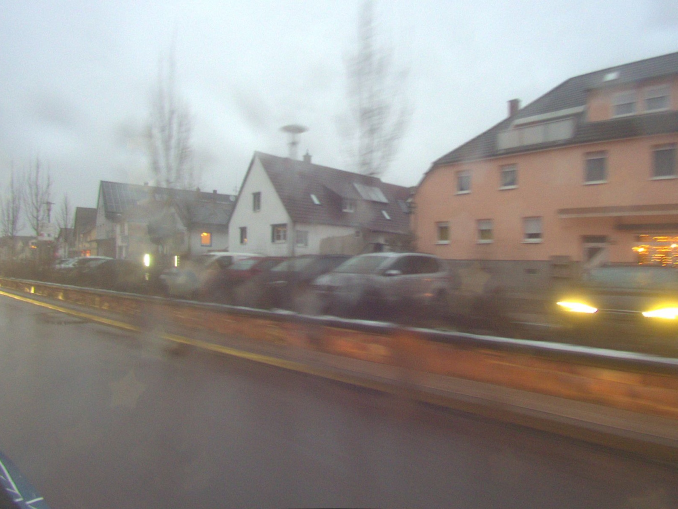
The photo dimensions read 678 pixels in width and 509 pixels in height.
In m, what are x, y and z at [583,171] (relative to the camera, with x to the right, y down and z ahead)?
(11.00, -3.61, 19.11)

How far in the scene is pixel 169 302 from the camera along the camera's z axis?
1055 cm

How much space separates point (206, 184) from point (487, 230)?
46.8ft

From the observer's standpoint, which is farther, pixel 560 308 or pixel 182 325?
pixel 182 325

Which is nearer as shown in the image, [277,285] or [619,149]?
[277,285]

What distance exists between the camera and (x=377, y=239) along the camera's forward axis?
111ft

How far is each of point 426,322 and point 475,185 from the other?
1783 centimetres

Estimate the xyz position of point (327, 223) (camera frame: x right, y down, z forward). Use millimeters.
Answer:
(-836, -2209, 30952)

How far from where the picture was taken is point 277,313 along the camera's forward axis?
8.06 metres

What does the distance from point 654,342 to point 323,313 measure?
449cm

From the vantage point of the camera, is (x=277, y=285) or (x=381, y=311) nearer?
(x=381, y=311)

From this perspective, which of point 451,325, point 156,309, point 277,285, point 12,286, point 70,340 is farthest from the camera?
point 12,286

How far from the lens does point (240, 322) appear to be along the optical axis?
803 centimetres

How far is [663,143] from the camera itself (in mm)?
17383

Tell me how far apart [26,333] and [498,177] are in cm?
2003

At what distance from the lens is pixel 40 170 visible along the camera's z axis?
69.6 ft

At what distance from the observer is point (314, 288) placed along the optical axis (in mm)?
8725

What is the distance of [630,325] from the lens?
16.3 feet

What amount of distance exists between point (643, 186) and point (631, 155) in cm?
140

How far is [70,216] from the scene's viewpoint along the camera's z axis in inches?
1301

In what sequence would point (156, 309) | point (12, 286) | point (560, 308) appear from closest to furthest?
point (560, 308) → point (156, 309) → point (12, 286)

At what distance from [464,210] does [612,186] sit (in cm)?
669

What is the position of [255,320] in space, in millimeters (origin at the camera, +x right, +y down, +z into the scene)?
(-1500, 1160, 7585)
